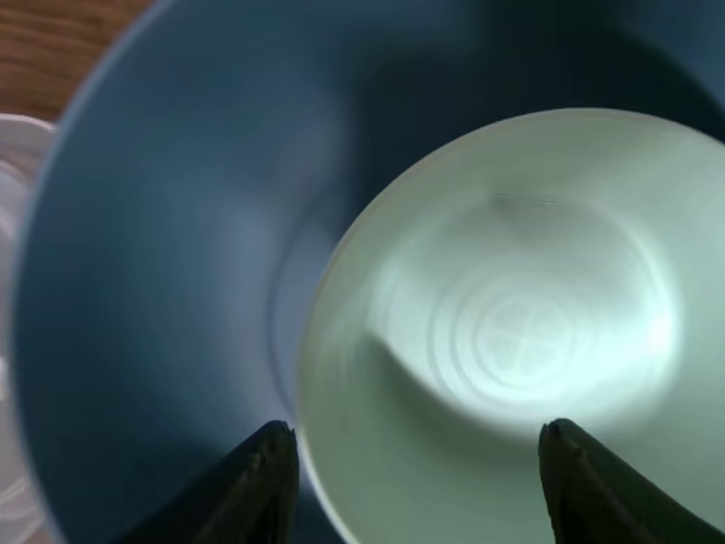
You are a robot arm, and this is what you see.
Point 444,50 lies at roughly 12.4 cm from the camera.
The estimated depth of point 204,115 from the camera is 11.9 cm.
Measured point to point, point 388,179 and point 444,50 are 3.8 cm apart.
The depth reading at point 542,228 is 14.0 cm.
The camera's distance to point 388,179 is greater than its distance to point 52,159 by 4.3 cm.
